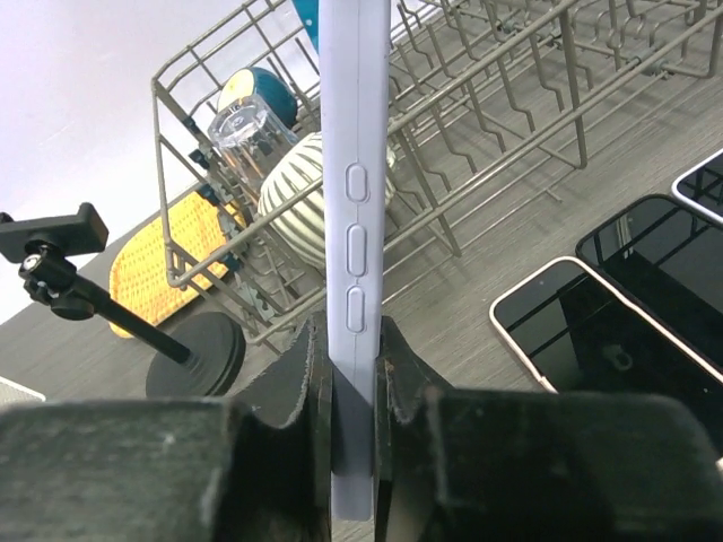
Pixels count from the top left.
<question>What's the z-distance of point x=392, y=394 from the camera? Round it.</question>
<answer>Point x=392, y=394 sits 8 cm from the camera.</answer>
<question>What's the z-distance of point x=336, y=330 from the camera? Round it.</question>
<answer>Along the camera's viewing axis, point x=336, y=330 is 10 cm out.</answer>
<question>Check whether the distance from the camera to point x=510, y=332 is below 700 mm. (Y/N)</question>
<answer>Y</answer>
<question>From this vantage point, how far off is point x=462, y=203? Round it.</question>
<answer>Point x=462, y=203 has a depth from the camera of 40 cm.</answer>
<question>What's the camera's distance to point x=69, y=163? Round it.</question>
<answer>The depth of point x=69, y=163 is 63 cm.</answer>
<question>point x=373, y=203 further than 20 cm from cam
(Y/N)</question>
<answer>N</answer>
